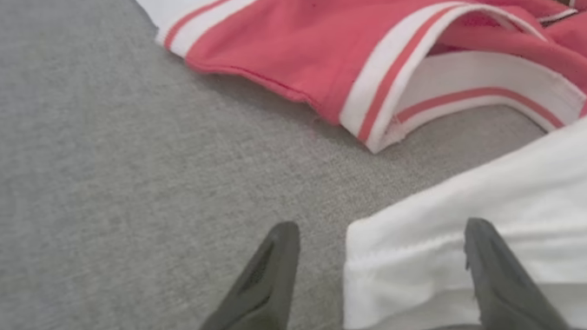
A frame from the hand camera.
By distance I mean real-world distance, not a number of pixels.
<question>Report the point-to-point distance between the spot at pixel column 365, row 80 and the spot at pixel column 150, row 26.</question>
<answer>around 9.2 centimeters</answer>
<question>please estimate depth for the spot at pixel column 287, row 18</question>
<answer>around 16.3 centimeters</answer>
<question>At what distance from the camera does the spot at pixel column 196, row 321 appear?</question>
<answer>around 10.6 centimeters</answer>
